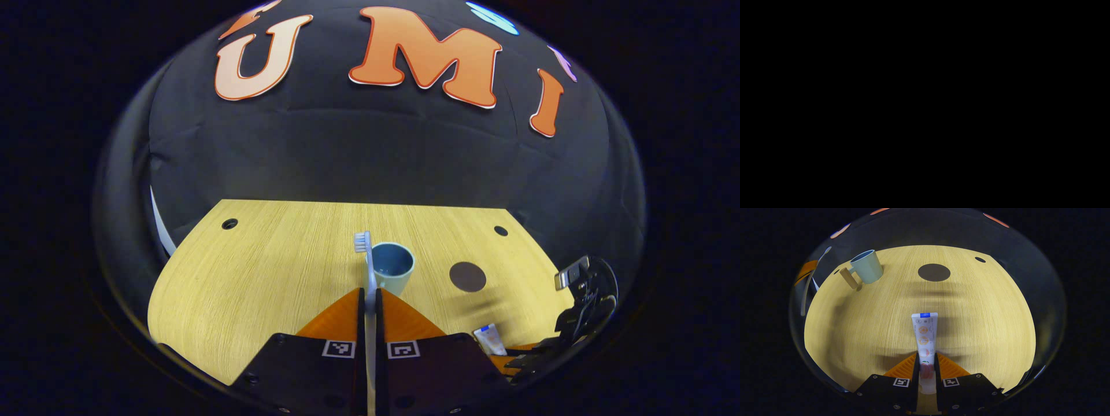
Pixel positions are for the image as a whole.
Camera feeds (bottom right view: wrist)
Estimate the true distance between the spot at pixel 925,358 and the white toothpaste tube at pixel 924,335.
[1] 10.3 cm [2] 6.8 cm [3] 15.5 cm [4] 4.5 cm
4
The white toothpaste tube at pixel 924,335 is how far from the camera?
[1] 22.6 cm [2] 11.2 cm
2
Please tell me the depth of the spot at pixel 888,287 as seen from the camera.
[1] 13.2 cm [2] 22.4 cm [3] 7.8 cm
2
